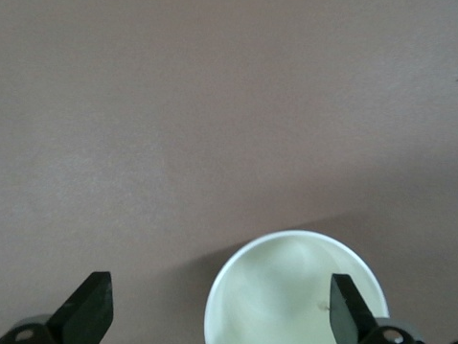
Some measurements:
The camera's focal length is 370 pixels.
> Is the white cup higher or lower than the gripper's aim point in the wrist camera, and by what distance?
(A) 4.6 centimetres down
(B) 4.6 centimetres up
(A)
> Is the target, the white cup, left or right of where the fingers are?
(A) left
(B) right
(B)
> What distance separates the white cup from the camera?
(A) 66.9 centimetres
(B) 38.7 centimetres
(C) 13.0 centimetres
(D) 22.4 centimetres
(D)
